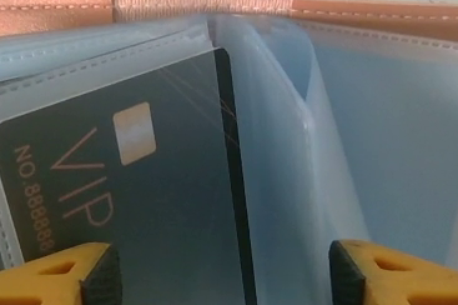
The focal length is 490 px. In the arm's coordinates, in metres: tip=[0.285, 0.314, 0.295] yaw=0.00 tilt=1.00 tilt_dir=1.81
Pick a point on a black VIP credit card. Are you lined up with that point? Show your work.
Black VIP credit card: pixel (134, 203)
Going straight down, the gripper lands at: (267, 284)
Offset right in the image: about -0.017 m
Offset up in the image: about 0.013 m
Image right, in the arm's axes = (cos(yaw), sin(yaw)) = (cos(0.00), sin(0.00)) = (1.000, 0.000)
Image up, in the arm's axes = (-sin(yaw), cos(yaw)) = (0.000, 1.000)
Move = offset right * image right + offset up * image up = -0.017 * (1.000, 0.000) + 0.013 * (0.000, 1.000) = (-0.017, 0.013) m
Goal = tip + move = (0.285, 0.314) + (-0.017, 0.013) = (0.268, 0.327) m
Length of the move = sqrt((-0.017)^2 + 0.013^2) = 0.021 m
Lined up (within 0.02 m)? 0.021 >= 0.02, so no
